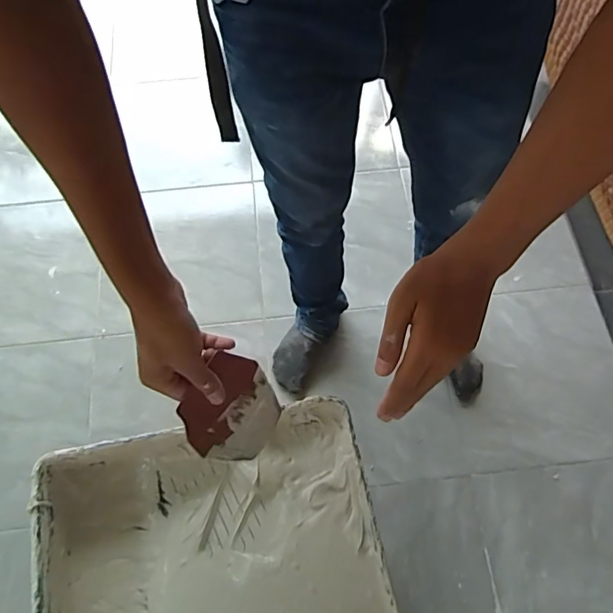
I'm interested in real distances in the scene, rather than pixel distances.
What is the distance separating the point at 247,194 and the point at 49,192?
508 mm

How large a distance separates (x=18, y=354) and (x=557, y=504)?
1.209 m

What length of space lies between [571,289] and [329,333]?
23.28 inches

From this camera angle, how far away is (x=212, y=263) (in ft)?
4.079

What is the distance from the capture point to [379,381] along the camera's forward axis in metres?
1.054

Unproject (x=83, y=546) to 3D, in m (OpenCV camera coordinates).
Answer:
(-0.256, 0.275, 0.558)

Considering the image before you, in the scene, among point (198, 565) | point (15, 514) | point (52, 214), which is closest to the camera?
point (198, 565)

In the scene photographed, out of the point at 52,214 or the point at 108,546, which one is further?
the point at 52,214

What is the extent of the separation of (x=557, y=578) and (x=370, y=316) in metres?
0.631

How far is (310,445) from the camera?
580 mm

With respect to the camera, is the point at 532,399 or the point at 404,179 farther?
the point at 404,179

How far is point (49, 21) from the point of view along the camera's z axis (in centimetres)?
31.9

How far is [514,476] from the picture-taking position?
1.001 metres

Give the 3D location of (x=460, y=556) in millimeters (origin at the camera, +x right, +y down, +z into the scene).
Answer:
(299, 486, 947)

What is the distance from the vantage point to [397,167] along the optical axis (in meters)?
1.292

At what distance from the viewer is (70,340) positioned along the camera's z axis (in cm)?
112.7

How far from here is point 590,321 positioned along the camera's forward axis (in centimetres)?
112.5

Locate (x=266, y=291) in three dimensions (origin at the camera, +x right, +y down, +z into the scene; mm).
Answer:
(-96, -37, 1161)

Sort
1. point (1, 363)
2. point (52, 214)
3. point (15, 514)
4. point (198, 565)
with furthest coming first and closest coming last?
point (52, 214) → point (1, 363) → point (15, 514) → point (198, 565)

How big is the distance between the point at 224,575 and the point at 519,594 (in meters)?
0.670

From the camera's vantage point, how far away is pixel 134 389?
1064 mm

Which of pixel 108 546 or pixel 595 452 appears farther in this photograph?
pixel 595 452

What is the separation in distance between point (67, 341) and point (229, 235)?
0.463m
